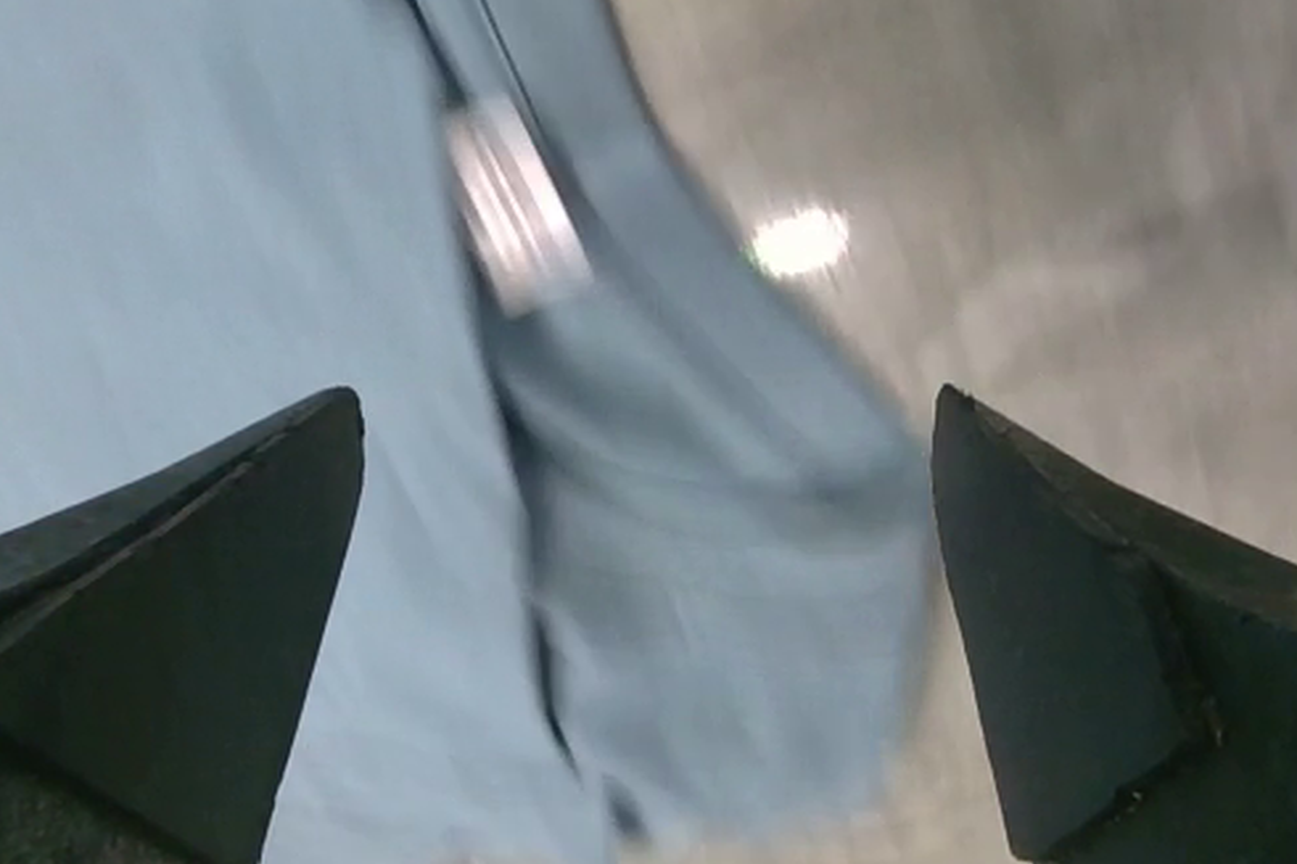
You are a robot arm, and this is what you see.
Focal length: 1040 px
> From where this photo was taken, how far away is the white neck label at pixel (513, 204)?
roughly 18.8 centimeters
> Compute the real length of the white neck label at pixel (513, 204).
roughly 3.9 centimeters
